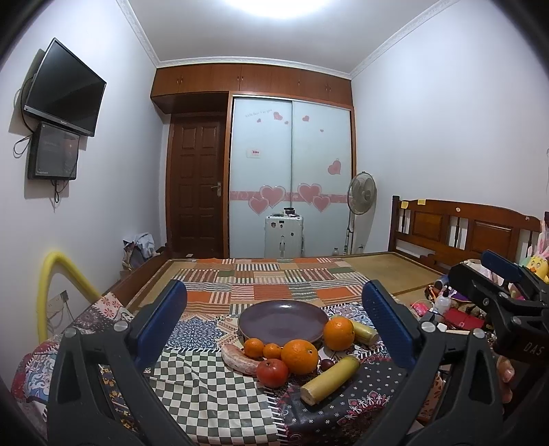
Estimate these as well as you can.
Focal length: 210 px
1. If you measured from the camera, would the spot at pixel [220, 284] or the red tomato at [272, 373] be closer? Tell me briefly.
The red tomato at [272, 373] is nearer the lens.
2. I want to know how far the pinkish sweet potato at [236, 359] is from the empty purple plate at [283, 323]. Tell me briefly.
~16.3 cm
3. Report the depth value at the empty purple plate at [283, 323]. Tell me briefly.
Estimated at 43.1 cm.
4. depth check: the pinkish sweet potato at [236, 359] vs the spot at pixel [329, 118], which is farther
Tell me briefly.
The spot at pixel [329, 118] is more distant.
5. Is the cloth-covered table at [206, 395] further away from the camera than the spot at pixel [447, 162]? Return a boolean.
False
